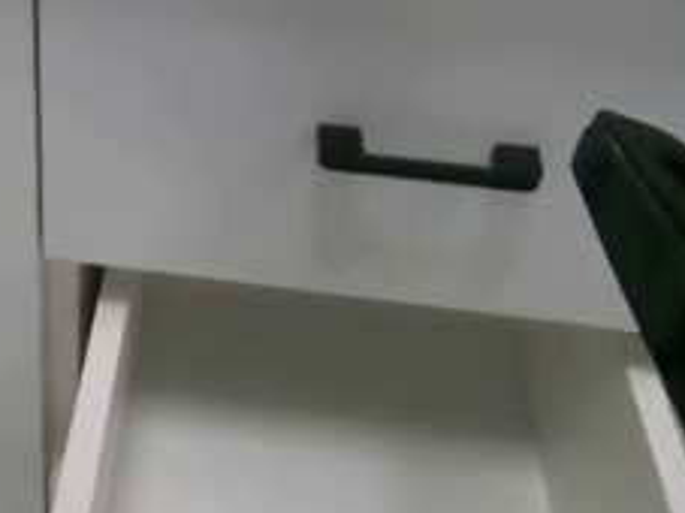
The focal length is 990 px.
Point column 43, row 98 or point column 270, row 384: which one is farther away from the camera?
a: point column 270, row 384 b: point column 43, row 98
a

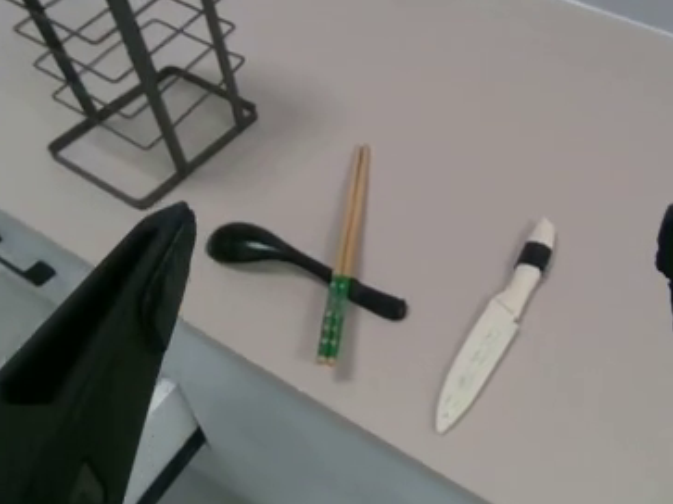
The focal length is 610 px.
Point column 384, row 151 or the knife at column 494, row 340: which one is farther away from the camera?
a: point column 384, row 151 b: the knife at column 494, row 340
a

